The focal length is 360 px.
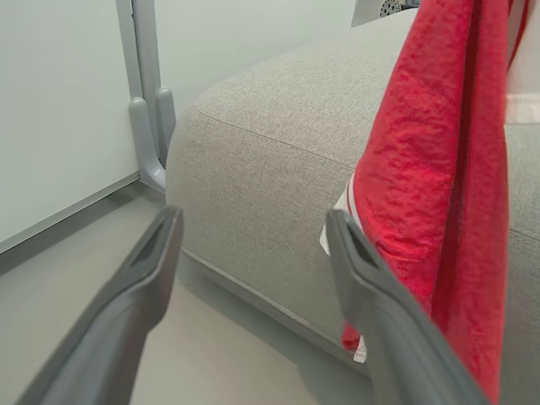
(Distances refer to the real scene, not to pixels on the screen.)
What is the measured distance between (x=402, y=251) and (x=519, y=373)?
0.189 meters

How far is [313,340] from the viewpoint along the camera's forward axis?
501 millimetres

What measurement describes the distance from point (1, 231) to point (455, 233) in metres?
0.632

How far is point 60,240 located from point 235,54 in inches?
22.80

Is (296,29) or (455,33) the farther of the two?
(296,29)

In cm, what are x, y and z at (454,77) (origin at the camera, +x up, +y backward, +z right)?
(7.3, -21.6, 10.8)

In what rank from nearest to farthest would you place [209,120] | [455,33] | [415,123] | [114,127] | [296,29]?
[455,33], [415,123], [209,120], [114,127], [296,29]

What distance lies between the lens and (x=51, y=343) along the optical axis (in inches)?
19.98

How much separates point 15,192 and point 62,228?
0.174 m

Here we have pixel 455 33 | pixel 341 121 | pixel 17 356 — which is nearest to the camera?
pixel 455 33

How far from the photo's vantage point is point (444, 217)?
0.253m

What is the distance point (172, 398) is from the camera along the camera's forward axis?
473 mm

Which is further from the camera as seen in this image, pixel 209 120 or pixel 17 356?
pixel 17 356

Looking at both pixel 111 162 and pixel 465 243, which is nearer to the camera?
pixel 465 243

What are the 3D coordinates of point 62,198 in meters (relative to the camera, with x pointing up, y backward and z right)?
(0.008, -0.619, -0.373)

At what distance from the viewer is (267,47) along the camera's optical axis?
38.05 inches

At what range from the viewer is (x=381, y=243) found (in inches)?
10.45

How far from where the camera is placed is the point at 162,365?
50.5 cm

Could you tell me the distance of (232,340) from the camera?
1.805 feet

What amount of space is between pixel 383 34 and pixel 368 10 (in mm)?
2648

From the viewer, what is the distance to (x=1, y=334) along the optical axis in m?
0.509

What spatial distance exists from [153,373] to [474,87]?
50.3 centimetres

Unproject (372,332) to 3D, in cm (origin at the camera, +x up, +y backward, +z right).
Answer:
(-2.8, -7.9, 2.2)
